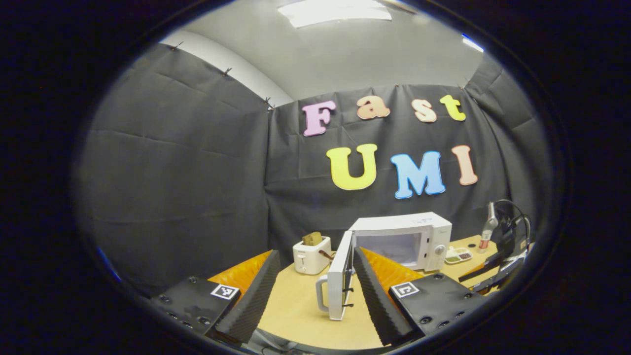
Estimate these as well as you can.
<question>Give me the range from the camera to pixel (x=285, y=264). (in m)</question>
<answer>1.093 meters.</answer>
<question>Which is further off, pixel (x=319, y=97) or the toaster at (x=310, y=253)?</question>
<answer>Pixel (x=319, y=97).</answer>
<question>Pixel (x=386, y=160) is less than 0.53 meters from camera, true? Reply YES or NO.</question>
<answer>NO.</answer>
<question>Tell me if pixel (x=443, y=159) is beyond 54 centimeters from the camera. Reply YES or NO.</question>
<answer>YES.</answer>
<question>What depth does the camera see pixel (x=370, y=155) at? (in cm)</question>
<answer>100.8 centimeters.</answer>
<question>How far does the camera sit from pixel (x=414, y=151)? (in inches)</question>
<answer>35.9 inches.</answer>
